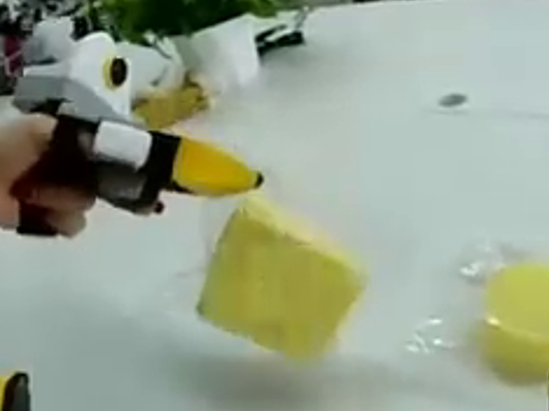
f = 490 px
How much distance separates the camera from the round yellow block at (543, 304)?
[a] 77mm [b] 265mm [c] 143mm [d] 42mm
Answer: b
I'd like to know the width of the square yellow block at (281, 288).
[a] 150mm [b] 82mm [c] 274mm
Answer: b
